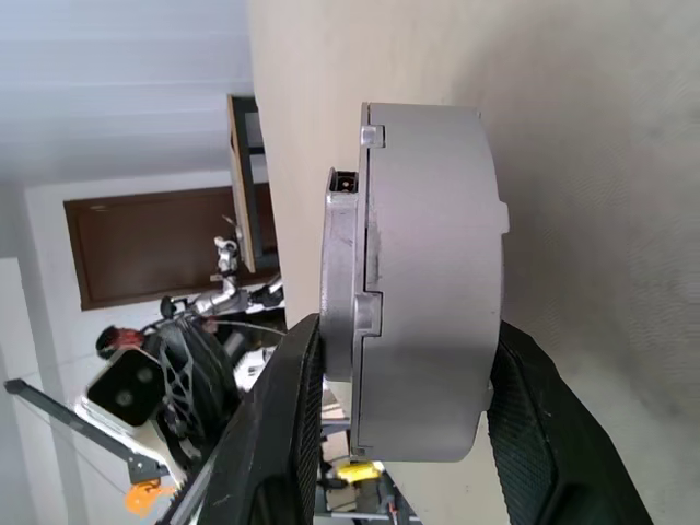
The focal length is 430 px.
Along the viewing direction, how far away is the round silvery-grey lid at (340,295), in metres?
Roughly 0.086 metres.
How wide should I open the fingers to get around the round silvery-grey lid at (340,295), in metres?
Close to 0.035 metres.
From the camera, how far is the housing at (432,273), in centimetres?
It's 7.3 centimetres away.
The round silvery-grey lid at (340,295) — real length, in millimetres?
Probably 75 millimetres.
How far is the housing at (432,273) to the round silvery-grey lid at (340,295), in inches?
My estimate is 0.8 inches.
